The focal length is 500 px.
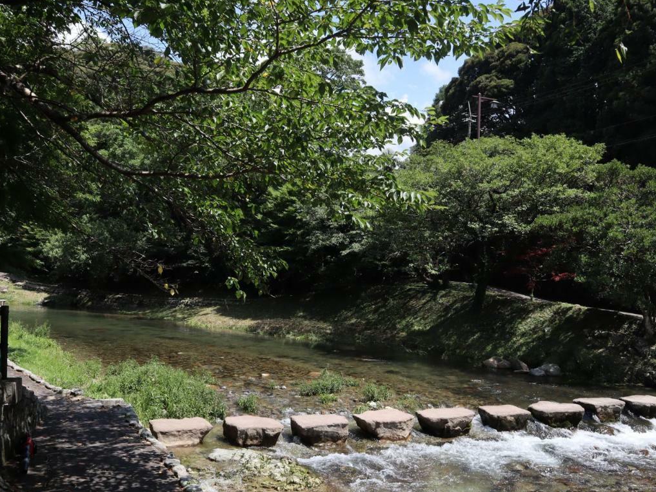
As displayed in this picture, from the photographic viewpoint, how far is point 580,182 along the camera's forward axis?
60.6ft

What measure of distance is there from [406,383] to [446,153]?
1039 centimetres

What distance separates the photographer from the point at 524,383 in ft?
45.4

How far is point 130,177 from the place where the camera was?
5893 mm

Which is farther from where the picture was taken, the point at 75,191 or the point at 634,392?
the point at 634,392

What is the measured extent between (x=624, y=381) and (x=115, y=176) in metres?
14.3

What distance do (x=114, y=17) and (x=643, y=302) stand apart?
47.2ft

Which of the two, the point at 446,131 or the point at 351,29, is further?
the point at 446,131

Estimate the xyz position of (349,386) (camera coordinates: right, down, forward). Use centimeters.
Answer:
(53, 352, 1237)

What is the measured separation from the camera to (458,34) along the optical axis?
519 centimetres

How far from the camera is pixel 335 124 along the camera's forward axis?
5.61 metres

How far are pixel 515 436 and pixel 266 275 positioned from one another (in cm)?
602

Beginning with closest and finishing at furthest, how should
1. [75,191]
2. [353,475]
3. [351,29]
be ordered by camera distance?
[351,29] < [353,475] < [75,191]

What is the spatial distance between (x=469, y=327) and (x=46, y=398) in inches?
612

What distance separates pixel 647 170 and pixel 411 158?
35.2 feet

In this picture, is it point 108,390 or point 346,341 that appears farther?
point 346,341

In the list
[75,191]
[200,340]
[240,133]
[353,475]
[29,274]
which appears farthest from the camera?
[29,274]

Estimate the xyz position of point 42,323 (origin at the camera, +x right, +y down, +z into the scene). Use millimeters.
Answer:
(-12975, 3541, 23021)

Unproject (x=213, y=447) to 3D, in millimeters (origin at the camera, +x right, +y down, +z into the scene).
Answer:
(-1804, 3195, 7853)

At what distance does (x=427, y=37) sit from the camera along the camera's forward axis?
5.12 m

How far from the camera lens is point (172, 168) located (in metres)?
6.84

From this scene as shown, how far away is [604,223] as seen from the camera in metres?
14.2

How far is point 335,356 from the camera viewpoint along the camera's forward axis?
697 inches
